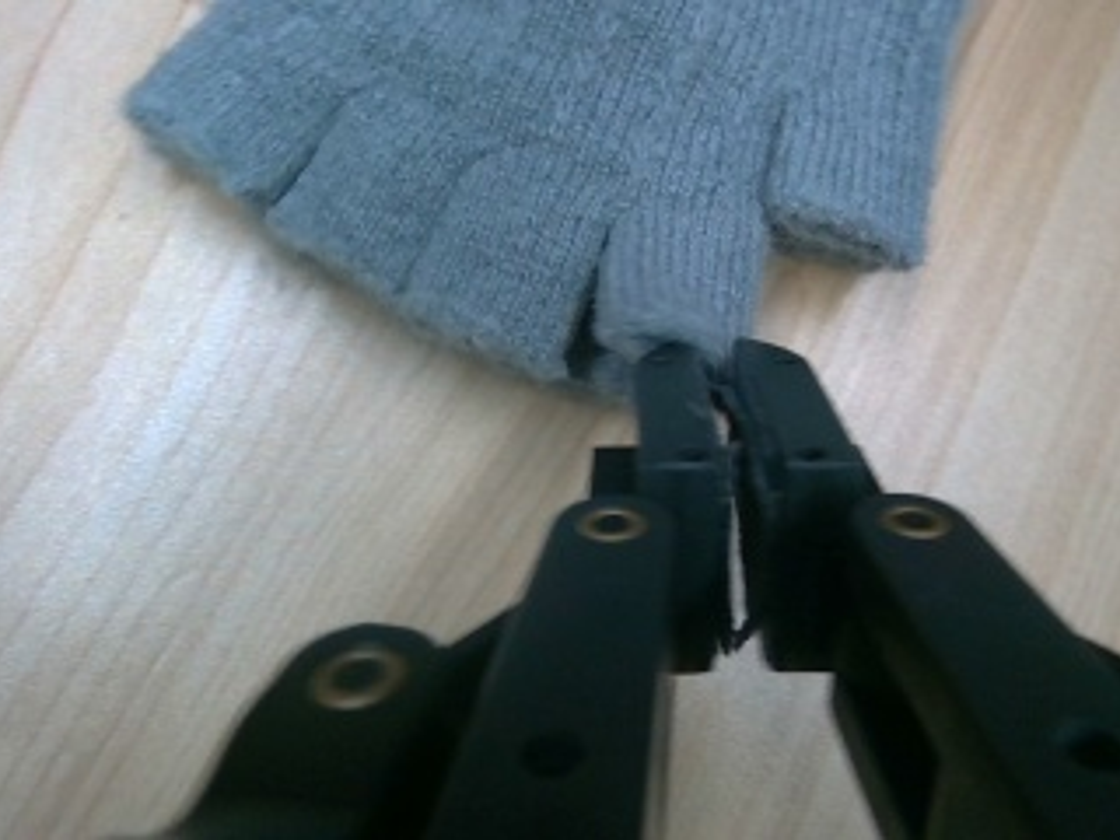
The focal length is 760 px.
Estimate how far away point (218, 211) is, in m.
0.121
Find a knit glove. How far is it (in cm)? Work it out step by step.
Pixel: (544, 162)
Edges: (225, 192), (925, 192)
Size in the image = 925 - 225 = 700 px
True size ≈ 11.0 cm
Depth = focal length × true size / size in the image = 760 × 11.0 / 700 = 11.9 cm
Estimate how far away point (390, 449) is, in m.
0.119
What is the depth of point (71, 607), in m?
0.107
